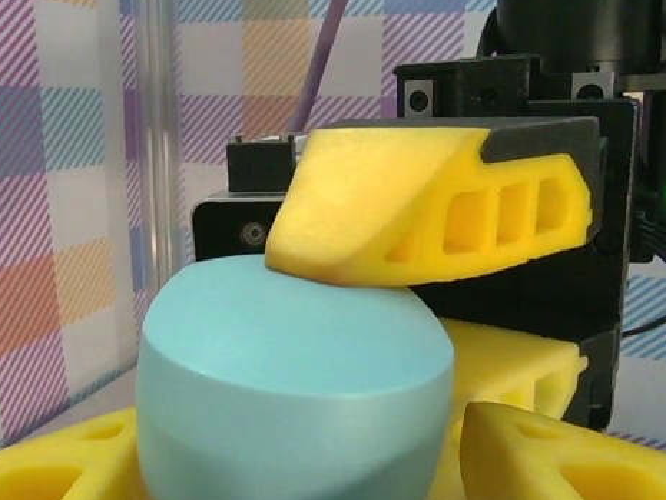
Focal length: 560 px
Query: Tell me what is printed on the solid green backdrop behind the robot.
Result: The backdrop isn't solid green; it has a multicoloured checked pattern with striped squares.
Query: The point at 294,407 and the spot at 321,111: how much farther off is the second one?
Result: 60 centimeters.
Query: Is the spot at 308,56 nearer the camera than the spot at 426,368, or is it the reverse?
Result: The spot at 426,368.
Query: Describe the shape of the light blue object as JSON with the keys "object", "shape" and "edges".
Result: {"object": "light blue object", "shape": "chunky block with a gently domed top", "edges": "rounded"}
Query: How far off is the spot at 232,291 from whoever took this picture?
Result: 8 centimeters.
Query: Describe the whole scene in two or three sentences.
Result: A smooth, light blue object is in the foreground, with yellow gripper fingers around it. Behind it is black robotic hardware with a camera-like lens. The backdrop has a multicoloured checked pattern with striped squares.
